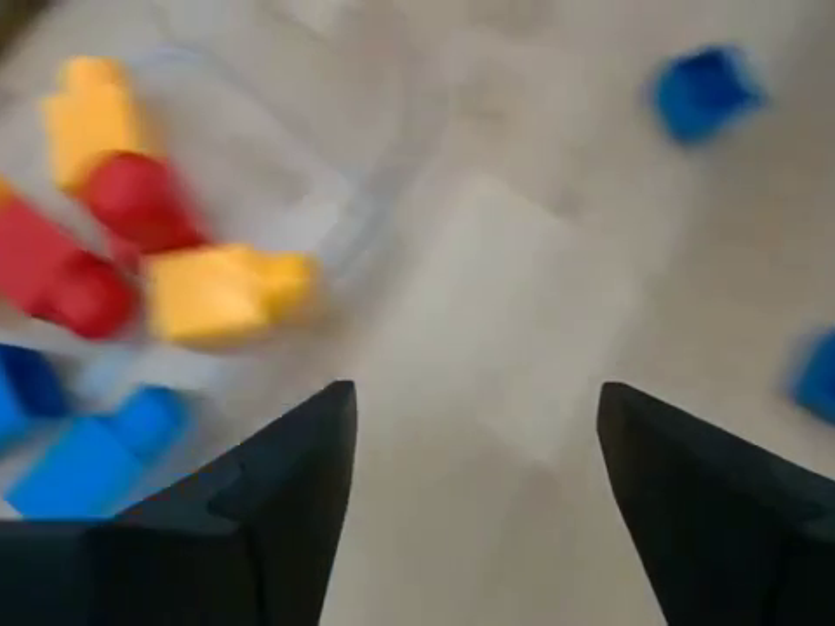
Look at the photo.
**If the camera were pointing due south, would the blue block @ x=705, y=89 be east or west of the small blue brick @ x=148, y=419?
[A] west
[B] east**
[A] west

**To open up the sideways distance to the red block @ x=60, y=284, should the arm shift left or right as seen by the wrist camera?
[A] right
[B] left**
[A] right

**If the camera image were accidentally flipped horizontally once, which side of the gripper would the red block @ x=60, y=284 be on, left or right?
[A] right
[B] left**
[A] right

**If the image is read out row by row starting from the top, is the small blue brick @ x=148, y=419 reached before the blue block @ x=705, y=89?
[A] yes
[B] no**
[B] no

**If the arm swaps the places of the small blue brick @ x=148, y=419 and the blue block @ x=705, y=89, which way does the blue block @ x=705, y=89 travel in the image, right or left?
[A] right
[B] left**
[B] left

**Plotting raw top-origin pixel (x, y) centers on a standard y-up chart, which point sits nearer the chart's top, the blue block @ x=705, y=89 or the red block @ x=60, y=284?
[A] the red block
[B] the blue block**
[A] the red block

